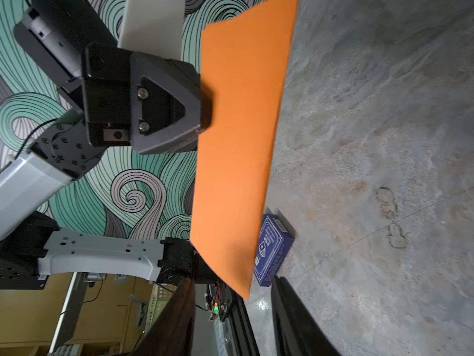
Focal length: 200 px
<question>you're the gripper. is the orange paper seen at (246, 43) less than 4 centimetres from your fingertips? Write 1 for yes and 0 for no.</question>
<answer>0</answer>
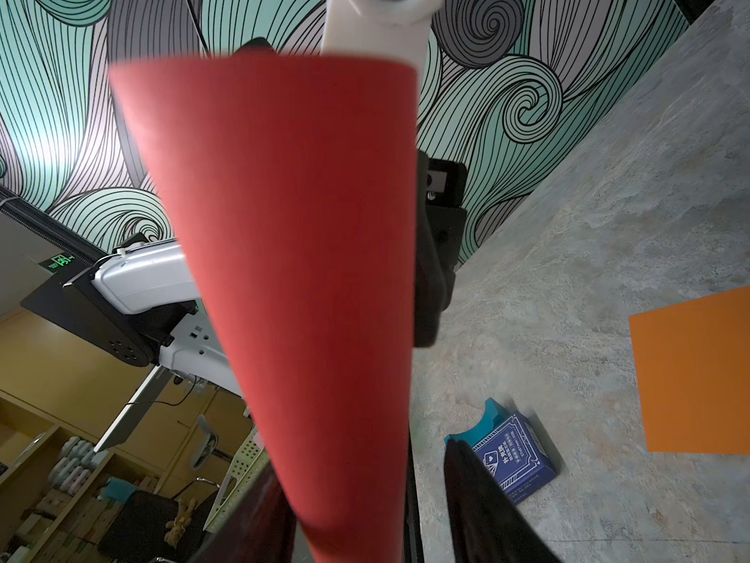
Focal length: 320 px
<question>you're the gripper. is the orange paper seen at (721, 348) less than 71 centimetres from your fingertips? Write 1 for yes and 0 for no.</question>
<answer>1</answer>
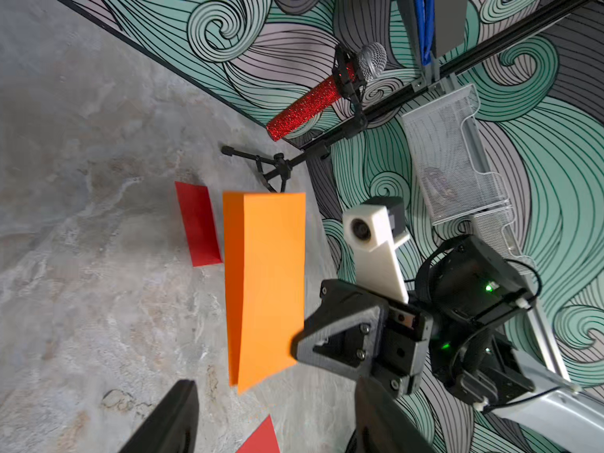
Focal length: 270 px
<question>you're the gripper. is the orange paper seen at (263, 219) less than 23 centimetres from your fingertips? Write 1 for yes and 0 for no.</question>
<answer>1</answer>
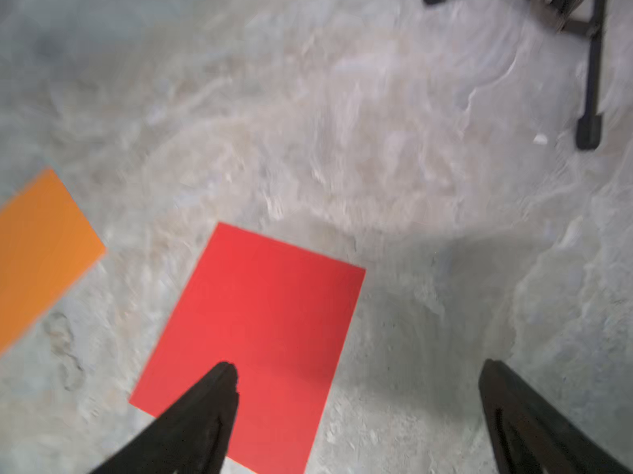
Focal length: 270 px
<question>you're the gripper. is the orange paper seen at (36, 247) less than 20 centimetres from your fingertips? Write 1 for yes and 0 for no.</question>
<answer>0</answer>
